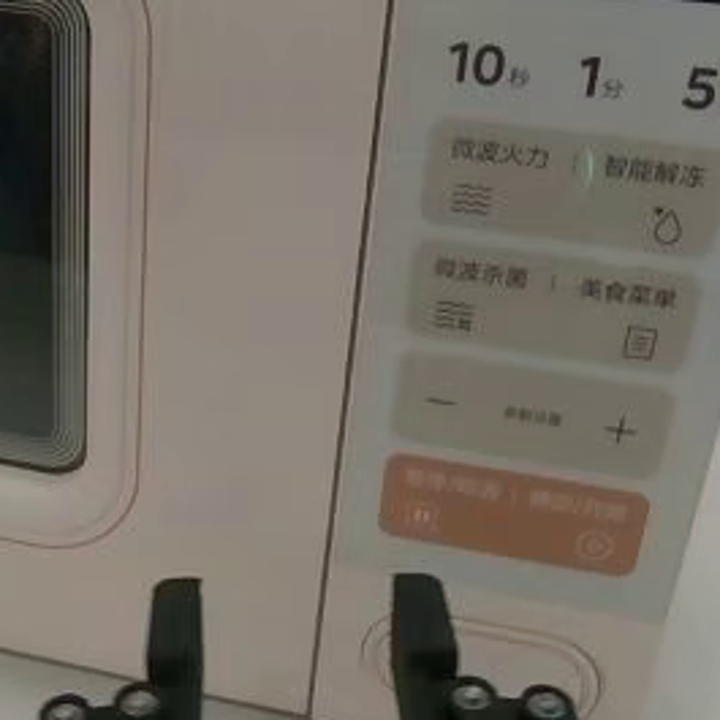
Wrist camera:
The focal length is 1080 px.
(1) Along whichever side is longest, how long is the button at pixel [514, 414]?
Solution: About 5.7 centimeters.
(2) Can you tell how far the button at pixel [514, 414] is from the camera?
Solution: About 23.3 centimeters.
